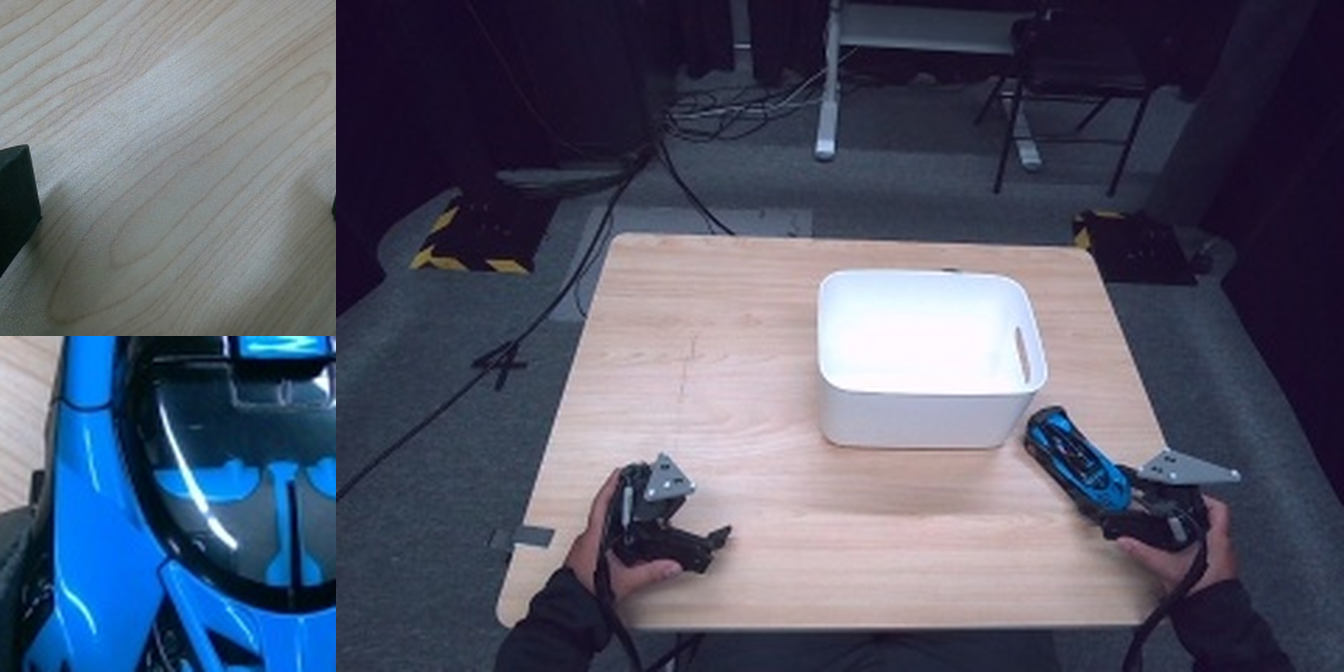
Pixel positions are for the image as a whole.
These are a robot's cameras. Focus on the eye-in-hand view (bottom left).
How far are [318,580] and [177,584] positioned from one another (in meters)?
0.015

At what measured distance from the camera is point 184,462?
0.077 metres

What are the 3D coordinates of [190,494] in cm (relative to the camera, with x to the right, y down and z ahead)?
(0.3, -0.1, 7.6)

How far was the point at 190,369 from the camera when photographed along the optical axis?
0.079m

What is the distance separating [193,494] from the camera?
0.076 metres

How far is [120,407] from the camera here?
81mm

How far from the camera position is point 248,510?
0.074 metres

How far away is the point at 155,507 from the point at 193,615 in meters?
0.013

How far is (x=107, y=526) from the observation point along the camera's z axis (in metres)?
0.077

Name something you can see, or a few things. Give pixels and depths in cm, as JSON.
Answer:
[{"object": "car", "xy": [295, 513], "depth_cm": 7.4}]

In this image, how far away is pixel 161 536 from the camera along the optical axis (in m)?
0.075

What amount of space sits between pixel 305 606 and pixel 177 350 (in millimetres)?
33

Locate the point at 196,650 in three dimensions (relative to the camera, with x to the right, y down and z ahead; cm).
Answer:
(0.3, 1.5, 7.0)

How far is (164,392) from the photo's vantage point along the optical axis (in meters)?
0.079

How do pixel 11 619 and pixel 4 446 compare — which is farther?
pixel 4 446

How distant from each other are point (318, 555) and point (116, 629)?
0.022 m

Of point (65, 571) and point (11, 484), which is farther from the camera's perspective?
point (11, 484)
